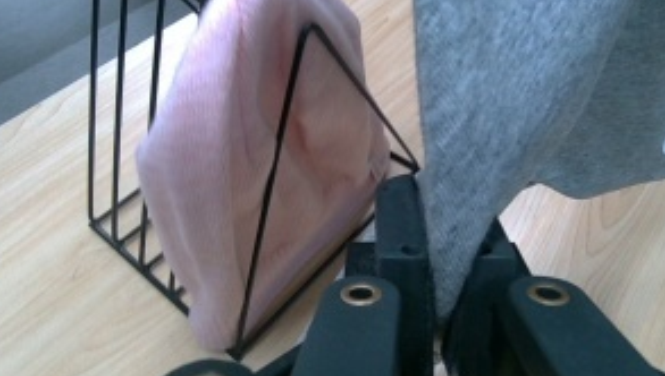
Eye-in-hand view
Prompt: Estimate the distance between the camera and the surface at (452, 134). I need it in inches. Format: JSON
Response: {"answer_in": 2.9}

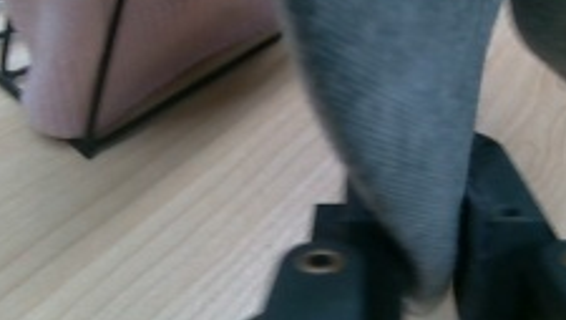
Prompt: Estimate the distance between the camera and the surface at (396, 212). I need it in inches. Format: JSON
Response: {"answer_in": 3.1}

